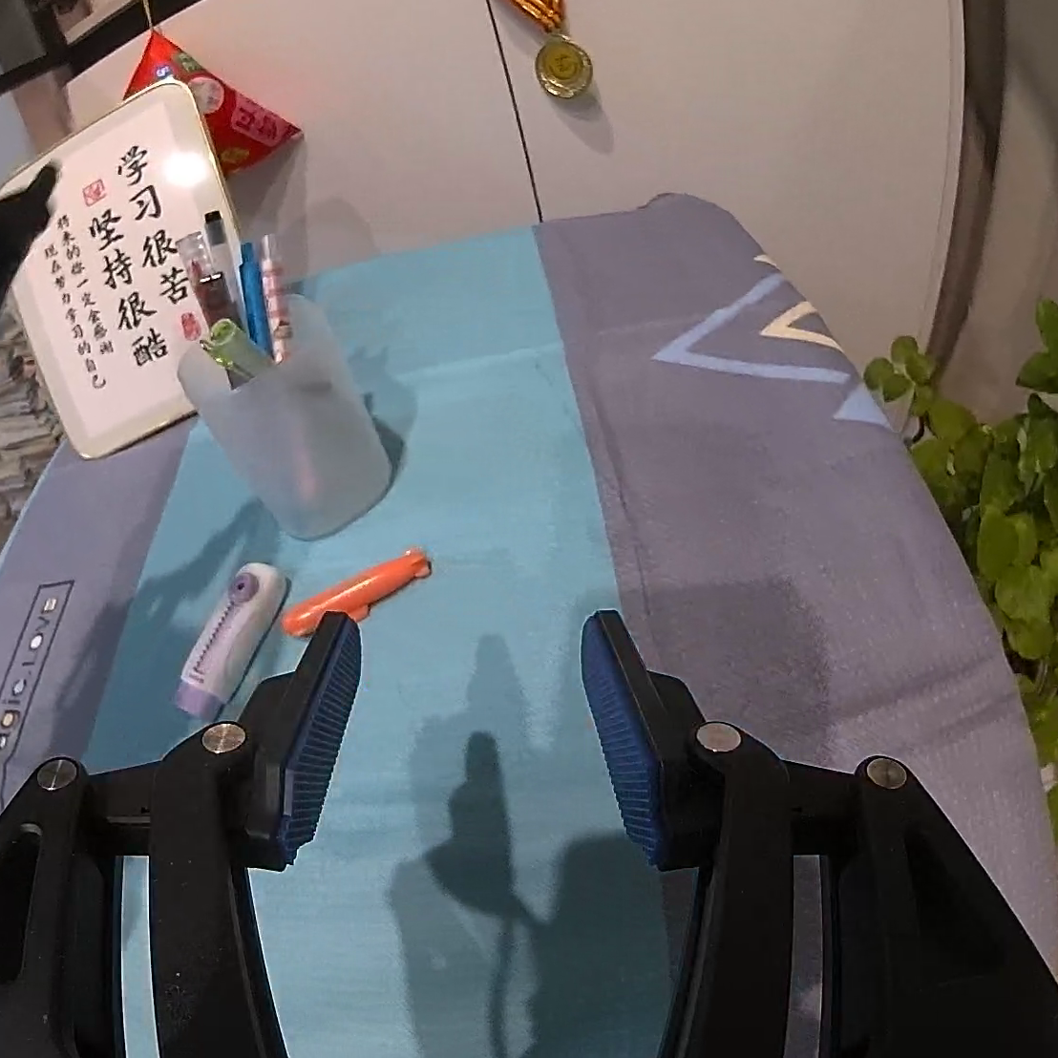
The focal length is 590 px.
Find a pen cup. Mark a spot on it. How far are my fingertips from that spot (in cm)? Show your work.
Where the fingertips would meet: at (478, 634), depth ≈ 12.9 cm
Pen cup: at (295, 430), depth ≈ 23.8 cm
Ahead = object depth − fingertip depth = 23.8 − 12.9 = 10.9 cm
Right of the fingertips ≈ -7.5 cm
Down from the fingertips ≈ -5.4 cm
Total distance = √(ahead² + right² + down²) = √(10.9² + (-7.5)² + (-5.4)²) = 14.3 cm
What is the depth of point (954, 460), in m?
0.400
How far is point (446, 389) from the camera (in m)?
0.336
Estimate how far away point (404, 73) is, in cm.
49.9
